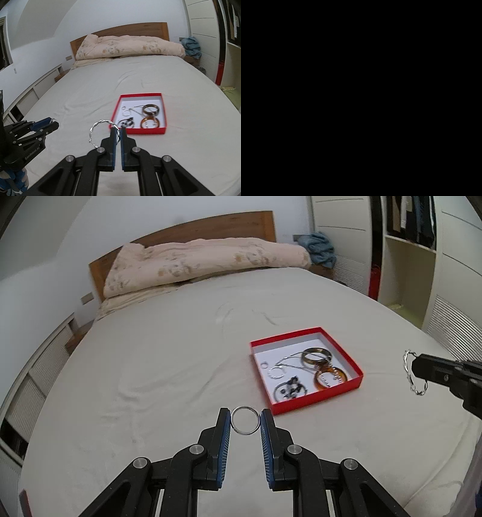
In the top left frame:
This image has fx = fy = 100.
the spot at (98, 65) camera depth: 1.26 m
estimated depth of the spot at (200, 123): 0.30 m
the spot at (177, 26) depth (from camera): 1.24 m
estimated depth of the spot at (168, 76): 0.67 m
the spot at (81, 65) observed depth: 1.47 m
distance camera to the spot at (187, 40): 1.17 m
estimated depth of the spot at (63, 37): 1.56 m
